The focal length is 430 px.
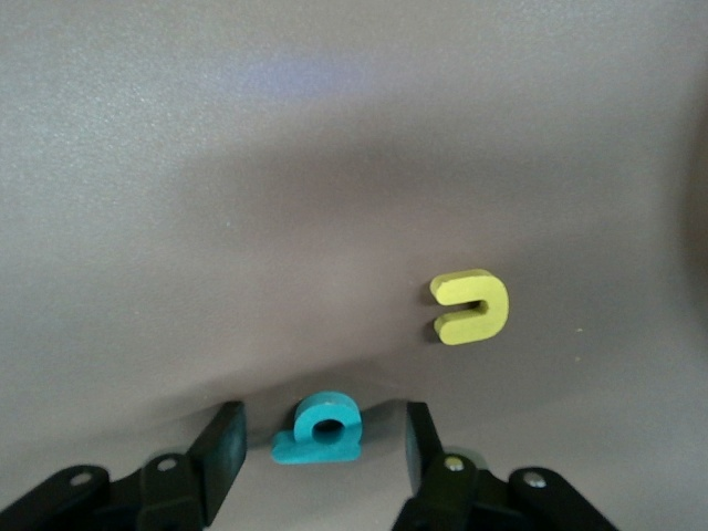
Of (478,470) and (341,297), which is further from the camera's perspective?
(341,297)

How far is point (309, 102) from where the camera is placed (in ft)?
0.419

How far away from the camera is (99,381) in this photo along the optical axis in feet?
0.471

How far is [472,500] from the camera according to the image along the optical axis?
0.333 feet

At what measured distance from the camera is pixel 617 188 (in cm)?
14.4

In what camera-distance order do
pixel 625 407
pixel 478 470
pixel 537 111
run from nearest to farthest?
pixel 478 470
pixel 537 111
pixel 625 407

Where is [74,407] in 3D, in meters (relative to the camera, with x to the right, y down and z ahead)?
(-0.097, 0.048, 0.145)

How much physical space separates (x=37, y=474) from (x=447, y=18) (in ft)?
0.670

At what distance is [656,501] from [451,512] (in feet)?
0.496

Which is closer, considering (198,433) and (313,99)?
(313,99)

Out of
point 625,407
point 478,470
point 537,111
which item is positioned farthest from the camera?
point 625,407

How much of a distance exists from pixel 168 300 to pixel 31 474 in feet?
0.273

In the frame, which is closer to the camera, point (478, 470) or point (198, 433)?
point (478, 470)

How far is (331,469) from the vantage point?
0.530 ft

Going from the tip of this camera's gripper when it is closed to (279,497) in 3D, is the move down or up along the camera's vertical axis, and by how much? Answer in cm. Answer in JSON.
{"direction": "down", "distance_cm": 2.8}

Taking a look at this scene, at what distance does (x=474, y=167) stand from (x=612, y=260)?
2.44 inches

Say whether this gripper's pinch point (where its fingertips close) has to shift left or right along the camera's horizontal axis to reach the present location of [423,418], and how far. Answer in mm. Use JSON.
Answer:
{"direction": "right", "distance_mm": 32}

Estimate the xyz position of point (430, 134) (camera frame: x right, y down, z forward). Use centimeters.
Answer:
(2.3, -4.1, 13.3)

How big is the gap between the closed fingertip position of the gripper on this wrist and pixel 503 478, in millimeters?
75

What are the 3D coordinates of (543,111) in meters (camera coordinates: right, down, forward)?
(0.059, -0.050, 0.135)

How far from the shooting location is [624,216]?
14.7 centimetres

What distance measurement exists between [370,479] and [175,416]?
76 mm

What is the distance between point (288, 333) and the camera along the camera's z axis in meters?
0.146

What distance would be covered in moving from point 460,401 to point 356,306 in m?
0.055

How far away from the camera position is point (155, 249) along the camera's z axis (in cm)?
13.4

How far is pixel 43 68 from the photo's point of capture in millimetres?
119

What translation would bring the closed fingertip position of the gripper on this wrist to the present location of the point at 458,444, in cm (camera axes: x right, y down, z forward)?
(5.0, 0.8, 0.0)
